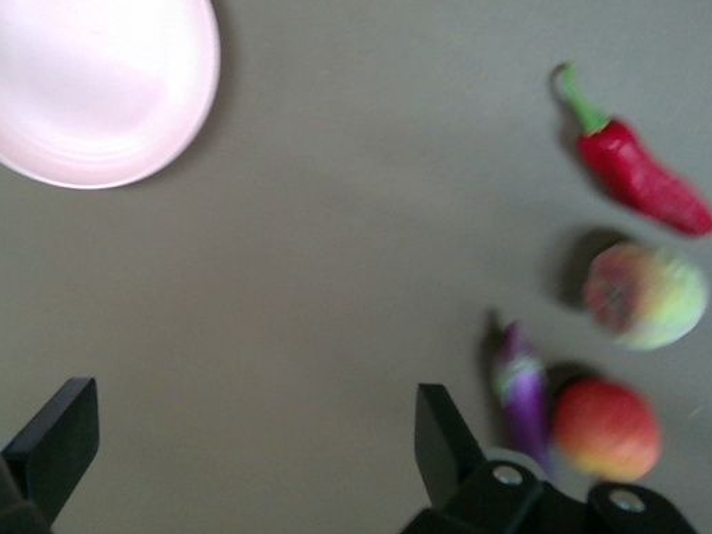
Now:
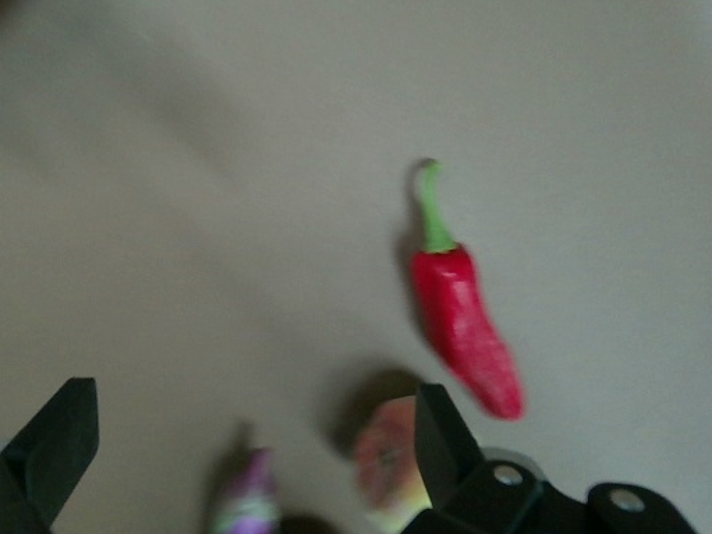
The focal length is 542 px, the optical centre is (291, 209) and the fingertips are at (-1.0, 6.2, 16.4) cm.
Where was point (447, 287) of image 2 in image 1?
[614, 154]
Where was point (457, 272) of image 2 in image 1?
[618, 140]
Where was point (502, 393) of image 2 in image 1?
[692, 216]
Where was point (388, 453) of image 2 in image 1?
[613, 292]
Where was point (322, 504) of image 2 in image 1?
[574, 347]
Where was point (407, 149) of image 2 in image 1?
[542, 64]
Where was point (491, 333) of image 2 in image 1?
[663, 175]
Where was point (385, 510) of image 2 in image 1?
[628, 332]
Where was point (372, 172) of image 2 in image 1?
[521, 93]
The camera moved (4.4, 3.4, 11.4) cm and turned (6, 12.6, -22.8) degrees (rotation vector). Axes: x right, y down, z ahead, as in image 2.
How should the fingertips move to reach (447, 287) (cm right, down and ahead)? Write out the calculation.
Same point in image 1: (614, 154)
Lens distortion: small, but the parallax is too slight for a reliable depth
Estimated depth ≈ 30.7 cm
Right of the camera = (x - centre x) * depth / focal length = (447 - 291) * 30.7 / 542 = 8.8 cm
Down from the camera = (y - centre y) * depth / focal length = (287 - 209) * 30.7 / 542 = 4.4 cm
From the fingertips = (right, down, depth) - fingertips = (8.8, 4.4, 30.7) - (-1.0, 6.2, 16.4) = (9.8, -1.8, 14.3) cm
Would closing now pinch that exact spot? no
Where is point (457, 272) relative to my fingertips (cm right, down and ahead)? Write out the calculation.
Same point in image 1: (618, 140)
Lens distortion: small, but the parallax is too slight for a reliable depth
Estimated depth ≈ 30.6 cm
Right of the camera = (x - centre x) * depth / focal length = (457 - 291) * 30.6 / 542 = 9.4 cm
Down from the camera = (y - centre y) * depth / focal length = (272 - 209) * 30.6 / 542 = 3.6 cm
From the fingertips = (right, down, depth) - fingertips = (9.4, 3.6, 30.6) - (-1.0, 6.2, 16.4) = (10.4, -2.6, 14.2) cm
Would closing now pinch that exact spot? no
